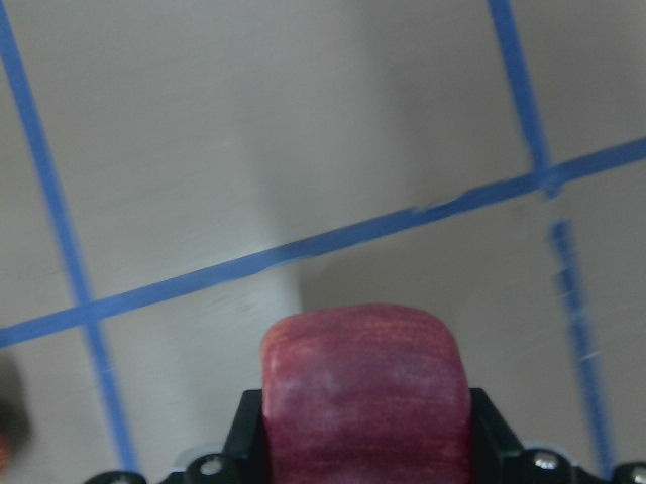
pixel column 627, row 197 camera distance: 23 centimetres
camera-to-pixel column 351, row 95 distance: 23 centimetres
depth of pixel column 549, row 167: 23 centimetres
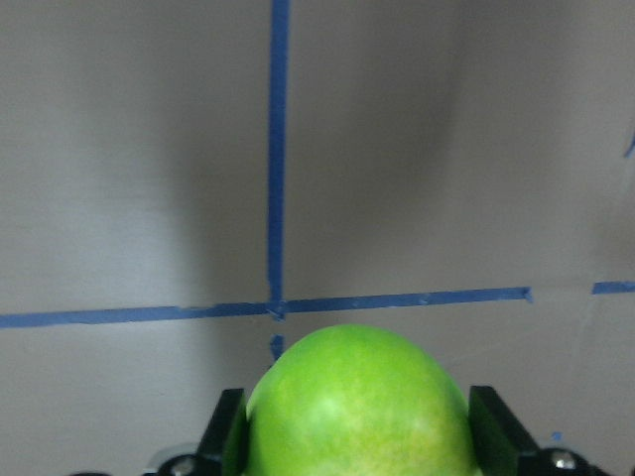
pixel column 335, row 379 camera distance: 14 centimetres
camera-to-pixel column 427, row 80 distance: 27 centimetres
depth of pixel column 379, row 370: 14 centimetres
